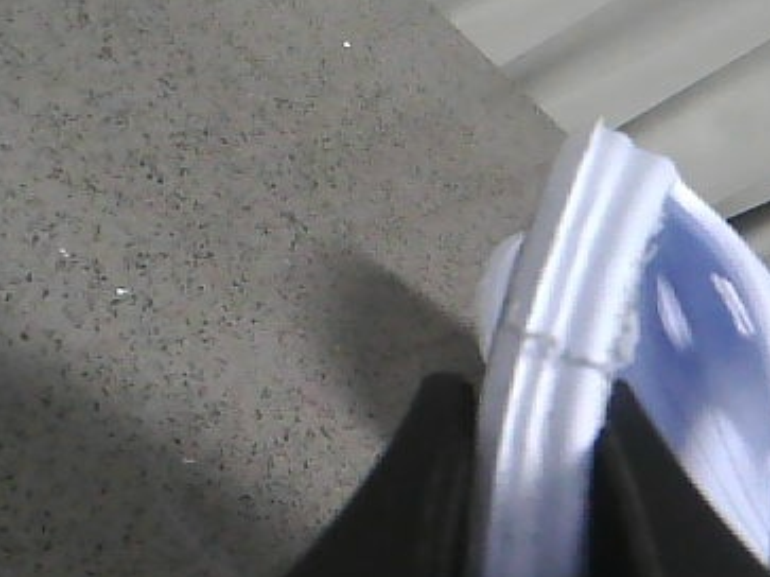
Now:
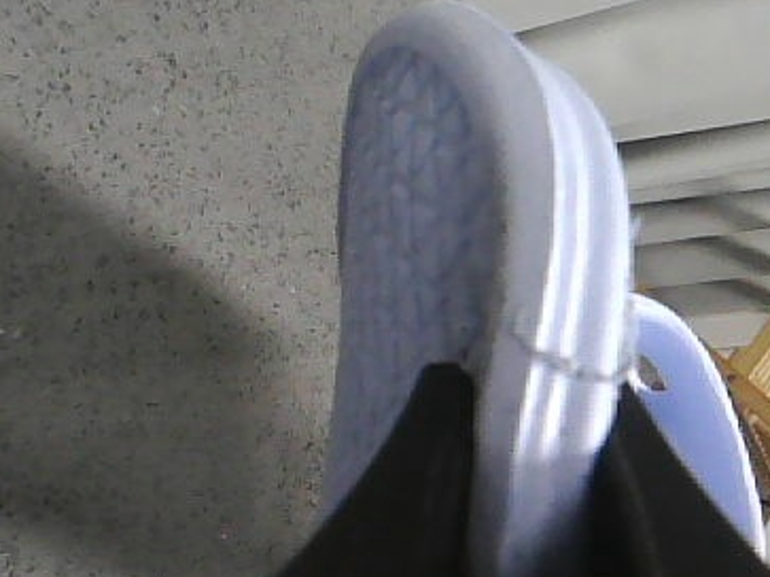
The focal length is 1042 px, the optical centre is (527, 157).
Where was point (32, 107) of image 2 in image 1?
[184, 275]
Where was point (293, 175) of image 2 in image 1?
[420, 296]
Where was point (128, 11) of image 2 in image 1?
[247, 184]
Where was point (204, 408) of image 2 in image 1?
hidden
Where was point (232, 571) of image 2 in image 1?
out of view
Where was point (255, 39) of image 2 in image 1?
[361, 186]
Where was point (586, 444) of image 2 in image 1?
moved
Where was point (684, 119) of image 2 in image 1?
out of view
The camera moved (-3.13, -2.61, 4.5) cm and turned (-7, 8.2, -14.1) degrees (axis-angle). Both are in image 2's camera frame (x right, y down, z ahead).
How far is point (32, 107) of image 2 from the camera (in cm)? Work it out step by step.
Match in image 1: (184, 275)
Lens distortion: small
Corrected for the turn = (184, 275) rotated by (7, -8.2, 14.1) degrees = (7, 40)
Shift in y = 40 − 107 = -67 px
Pixels from centre = 40 − 157 = -117 px
Depth = (focal length × move down − pixels from centre × move ahead) / shift = (1042 × (-2.61) − (-117) × 4.5) / (-67) = (-2719.62 − (-526.5)) / (-67) = -2193.12 / (-67) = 32.7 cm
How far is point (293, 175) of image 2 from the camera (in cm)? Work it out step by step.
Match in image 1: (420, 296)
Lens distortion: small
Corrected for the turn = (420, 296) rotated by (7, -8.2, 14.1) degrees = (253, 122)
Shift in y = 122 − 175 = -53 px
Pixels from centre = 122 − 157 = -35 px
Depth = (focal length × move down − pixels from centre × move ahead) / shift = (1042 × (-2.61) − (-35) × 4.5) / (-53) = (-2719.62 − (-157.5)) / (-53) = -2562.12 / (-53) = 48.3 cm
